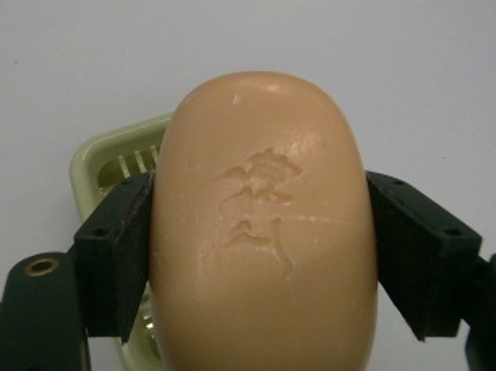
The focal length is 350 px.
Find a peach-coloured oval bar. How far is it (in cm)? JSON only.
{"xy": [265, 276], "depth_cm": 7.2}
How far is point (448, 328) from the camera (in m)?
0.070
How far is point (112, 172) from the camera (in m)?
0.183
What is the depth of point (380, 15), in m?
0.280
